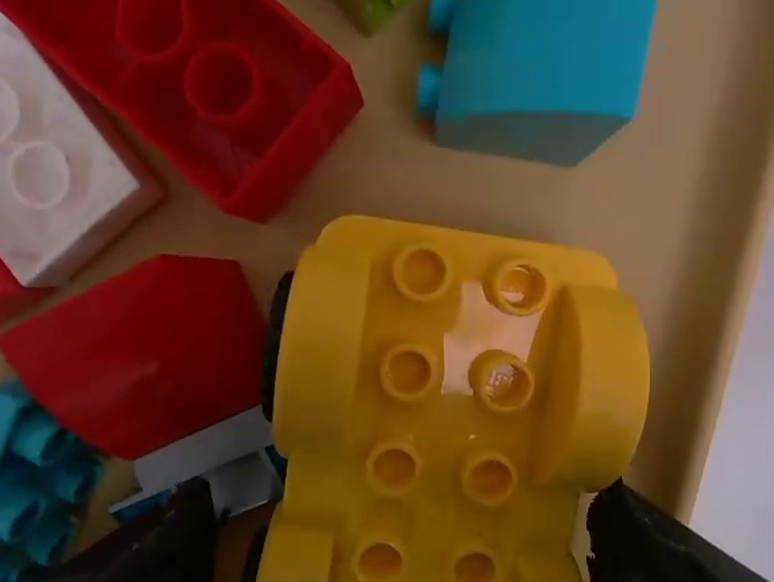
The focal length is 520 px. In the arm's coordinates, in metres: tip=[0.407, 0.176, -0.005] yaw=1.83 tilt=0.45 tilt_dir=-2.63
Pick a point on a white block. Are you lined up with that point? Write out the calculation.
White block: pixel (61, 171)
Spot straight below the gripper: (399, 509)
Error right in the image ≈ -0.063 m
Error up in the image ≈ 0.062 m
Image right, in the arm's axes = (cos(yaw), sin(yaw)) = (cos(1.83), sin(1.83)) = (-0.256, 0.967)
Image up, in the arm's axes = (-sin(yaw), cos(yaw)) = (-0.967, -0.256)
Move = error right × image right + error up × image up = -0.063 × (-0.256, 0.967) + 0.062 × (-0.967, -0.256) = (-0.044, -0.077) m
Target = tip + move = (0.407, 0.176) + (-0.044, -0.077) = (0.363, 0.099) m
Length of the move = √((-0.044)² + (-0.077)²) = 0.089 m
Lined up (within 0.02 m)? 0.089 ≥ 0.02, so no
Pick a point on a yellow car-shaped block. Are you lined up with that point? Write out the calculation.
Yellow car-shaped block: pixel (451, 410)
Spot straight below the gripper: (399, 509)
Error right in the image ≈ 0.010 m
Error up in the image ≈ 0.021 m
Image right, in the arm's axes = (cos(yaw), sin(yaw)) = (cos(1.83), sin(1.83)) = (-0.256, 0.967)
Image up, in the arm's axes = (-sin(yaw), cos(yaw)) = (-0.967, -0.256)
Move = error right × image right + error up × image up = 0.010 × (-0.256, 0.967) + 0.021 × (-0.967, -0.256) = (-0.023, 0.004) m
Target = tip + move = (0.407, 0.176) + (-0.023, 0.004) = (0.384, 0.180) m
Length of the move = √((-0.023)² + 0.004²) = 0.023 m
Lined up (within 0.02 m)? 0.023 ≥ 0.02, so no
